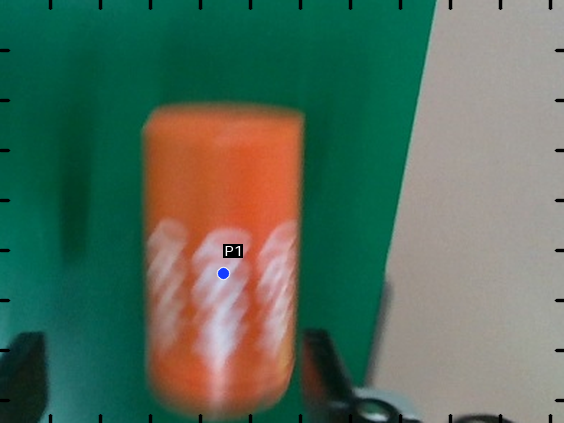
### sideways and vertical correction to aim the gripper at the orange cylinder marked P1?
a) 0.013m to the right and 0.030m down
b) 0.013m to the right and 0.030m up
b

